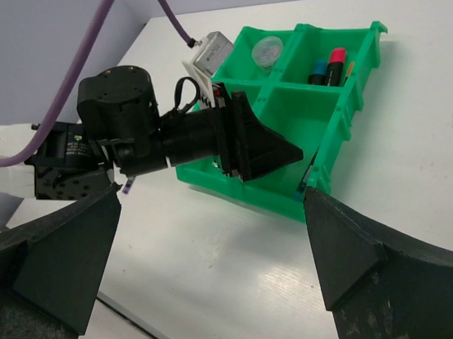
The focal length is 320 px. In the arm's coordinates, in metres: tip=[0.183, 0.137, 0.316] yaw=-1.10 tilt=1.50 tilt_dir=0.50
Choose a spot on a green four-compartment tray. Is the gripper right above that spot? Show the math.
Green four-compartment tray: pixel (311, 115)
Where the gripper would land: (336, 307)
Offset right in the picture: about 0.018 m, ignoring height (the point only appears left of the landing spot because of the viewpoint)
Offset up in the picture: about 0.270 m
Picture right, in the arm's axes = (cos(yaw), sin(yaw)) = (cos(-1.10), sin(-1.10)) = (0.454, -0.891)
Picture up, in the arm's axes = (-sin(yaw), cos(yaw)) = (0.891, 0.454)
Move = offset right * picture right + offset up * picture up = 0.018 * (0.454, -0.891) + 0.270 * (0.891, 0.454) = (0.249, 0.107) m
Goal = tip + move = (0.183, 0.137) + (0.249, 0.107) = (0.432, 0.244) m
Length of the move = sqrt(0.249^2 + 0.107^2) = 0.271 m
Lined up (within 0.02 m)? 0.271 >= 0.02, so no
